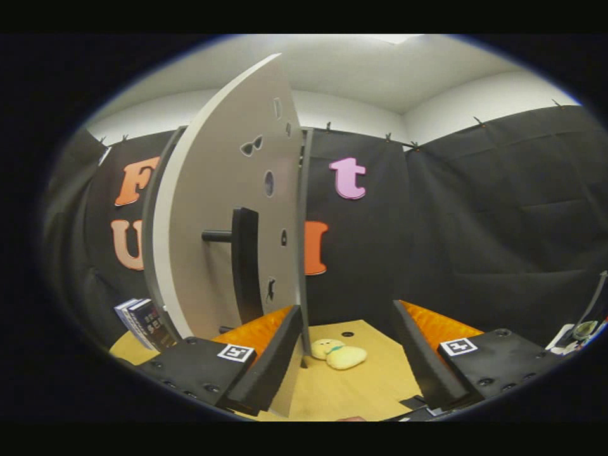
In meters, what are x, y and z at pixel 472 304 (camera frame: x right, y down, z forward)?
(0.773, 0.417, 0.676)

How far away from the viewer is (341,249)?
38.05 inches

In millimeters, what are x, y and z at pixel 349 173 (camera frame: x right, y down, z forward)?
(221, -318, 1005)

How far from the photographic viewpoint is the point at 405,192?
105.0cm

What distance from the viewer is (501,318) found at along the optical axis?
0.52 metres

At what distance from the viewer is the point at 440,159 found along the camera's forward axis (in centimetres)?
90.8

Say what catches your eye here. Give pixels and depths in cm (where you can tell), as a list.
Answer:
- wooden table (370,392)
- cabinet door (218,215)
- plush toy (338,353): 56.9 cm

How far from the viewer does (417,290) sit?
0.96 m

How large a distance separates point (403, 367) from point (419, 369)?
0.65 m

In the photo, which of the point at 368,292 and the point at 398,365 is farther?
the point at 368,292

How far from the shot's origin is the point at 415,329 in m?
0.09

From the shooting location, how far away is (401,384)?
38.8 centimetres

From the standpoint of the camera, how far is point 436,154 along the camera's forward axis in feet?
3.06

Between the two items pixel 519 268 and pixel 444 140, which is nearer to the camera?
pixel 519 268

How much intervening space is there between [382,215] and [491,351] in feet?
3.40

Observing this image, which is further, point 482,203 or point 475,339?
point 482,203

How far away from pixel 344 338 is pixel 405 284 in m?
0.51

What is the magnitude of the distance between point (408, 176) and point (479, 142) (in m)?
0.49
